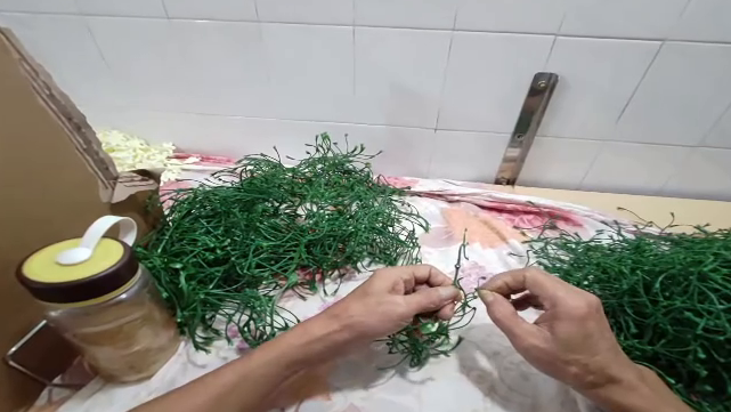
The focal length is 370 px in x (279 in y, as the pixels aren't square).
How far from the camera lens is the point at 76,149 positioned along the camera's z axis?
36.2cm

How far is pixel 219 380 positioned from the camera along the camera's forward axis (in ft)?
0.910

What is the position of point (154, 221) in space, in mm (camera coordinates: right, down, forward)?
(-262, 26, 473)

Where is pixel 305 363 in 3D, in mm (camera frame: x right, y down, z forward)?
(-47, 164, 288)

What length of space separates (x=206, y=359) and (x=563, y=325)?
33.7 centimetres

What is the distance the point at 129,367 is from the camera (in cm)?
34.1

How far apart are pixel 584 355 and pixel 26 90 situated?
521 millimetres

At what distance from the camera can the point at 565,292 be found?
0.283m

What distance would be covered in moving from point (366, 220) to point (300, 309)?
16.3 cm

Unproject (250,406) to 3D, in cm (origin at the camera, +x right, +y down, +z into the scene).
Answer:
(-8.6, 20.1, 27.9)

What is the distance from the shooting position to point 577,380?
10.34 inches

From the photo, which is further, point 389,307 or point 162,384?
point 162,384

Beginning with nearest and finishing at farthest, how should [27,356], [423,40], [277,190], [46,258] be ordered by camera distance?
[46,258] → [27,356] → [277,190] → [423,40]

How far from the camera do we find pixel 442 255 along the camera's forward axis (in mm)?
506

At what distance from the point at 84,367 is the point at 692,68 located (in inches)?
35.16

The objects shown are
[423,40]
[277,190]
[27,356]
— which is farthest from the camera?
[423,40]

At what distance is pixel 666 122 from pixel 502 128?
10.03 inches

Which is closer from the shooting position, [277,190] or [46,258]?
[46,258]

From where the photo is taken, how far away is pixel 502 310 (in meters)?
0.303

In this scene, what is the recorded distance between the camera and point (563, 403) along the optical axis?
0.318 meters

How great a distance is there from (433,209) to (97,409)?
1.643 ft

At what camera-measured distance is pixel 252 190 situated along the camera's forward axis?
49.6 centimetres

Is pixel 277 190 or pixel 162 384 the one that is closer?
pixel 162 384
